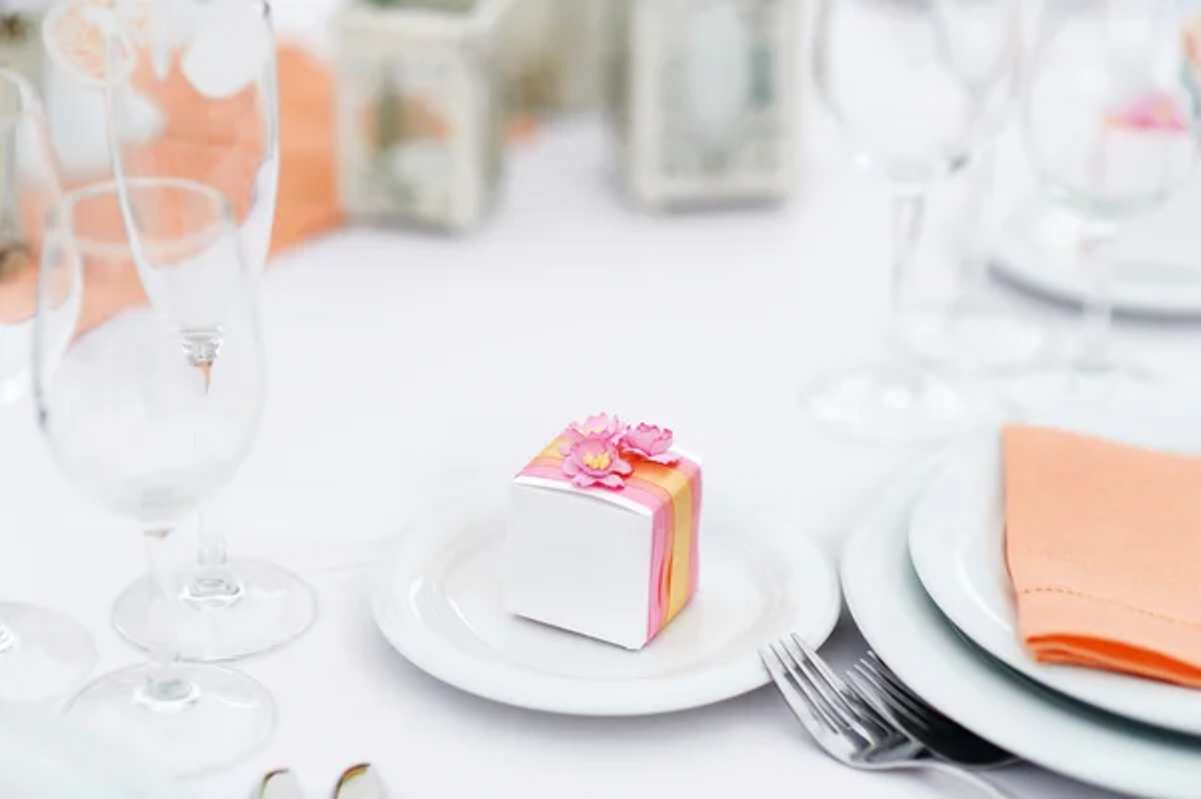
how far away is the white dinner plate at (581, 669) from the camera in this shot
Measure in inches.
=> 35.0
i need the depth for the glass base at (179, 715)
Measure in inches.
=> 34.3
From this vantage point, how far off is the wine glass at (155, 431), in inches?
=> 32.8
